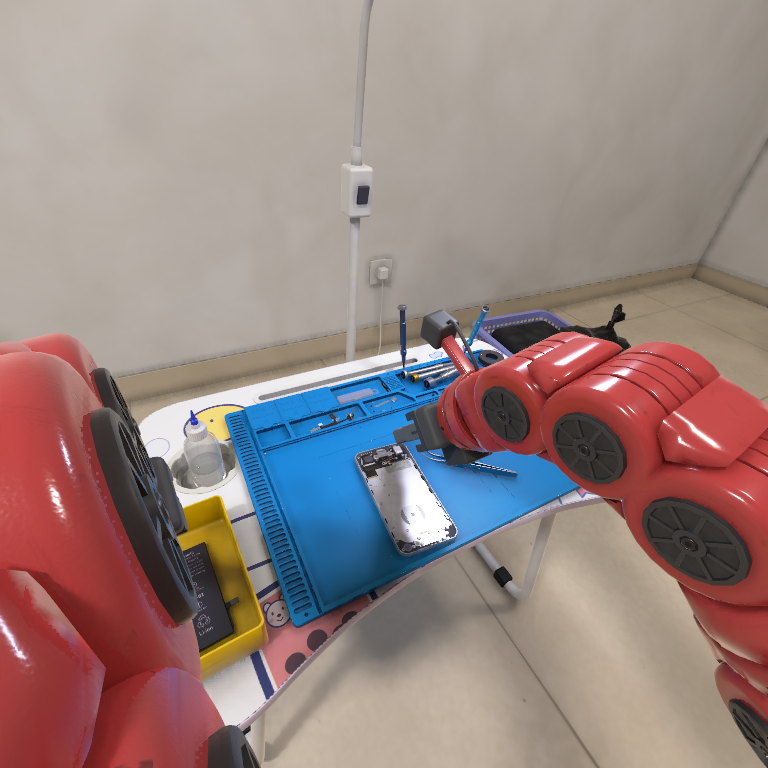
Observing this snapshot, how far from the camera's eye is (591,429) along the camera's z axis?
0.675 feet

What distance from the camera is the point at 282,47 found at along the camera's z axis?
2.999ft

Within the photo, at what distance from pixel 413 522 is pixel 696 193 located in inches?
94.72

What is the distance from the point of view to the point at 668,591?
2.842 feet

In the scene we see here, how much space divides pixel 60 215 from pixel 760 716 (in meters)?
1.251

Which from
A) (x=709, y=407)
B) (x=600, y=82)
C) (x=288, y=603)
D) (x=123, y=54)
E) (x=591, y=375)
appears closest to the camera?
(x=709, y=407)

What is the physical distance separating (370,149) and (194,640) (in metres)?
1.267

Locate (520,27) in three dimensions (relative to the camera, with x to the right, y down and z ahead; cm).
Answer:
(38.2, -99.7, 113.7)

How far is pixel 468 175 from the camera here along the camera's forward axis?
52.21 inches

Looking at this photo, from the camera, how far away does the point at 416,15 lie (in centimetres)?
100.2

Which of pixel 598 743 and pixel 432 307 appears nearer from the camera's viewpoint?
pixel 598 743

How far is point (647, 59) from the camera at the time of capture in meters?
1.401

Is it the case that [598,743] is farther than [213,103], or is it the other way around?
[213,103]

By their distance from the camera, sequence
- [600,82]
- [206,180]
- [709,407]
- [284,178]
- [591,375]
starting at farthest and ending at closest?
[600,82], [284,178], [206,180], [591,375], [709,407]

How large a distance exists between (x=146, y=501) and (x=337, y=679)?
795mm

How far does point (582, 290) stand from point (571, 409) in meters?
2.018

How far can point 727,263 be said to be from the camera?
2.263 m

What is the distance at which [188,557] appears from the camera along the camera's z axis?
0.386 meters

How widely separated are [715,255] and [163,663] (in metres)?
3.048

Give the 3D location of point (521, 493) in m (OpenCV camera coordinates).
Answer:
(0.163, 0.130, 0.482)

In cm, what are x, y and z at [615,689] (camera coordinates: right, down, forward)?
(40.8, 53.8, 71.6)

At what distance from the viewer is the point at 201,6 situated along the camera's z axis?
0.817m

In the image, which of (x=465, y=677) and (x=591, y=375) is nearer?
(x=591, y=375)
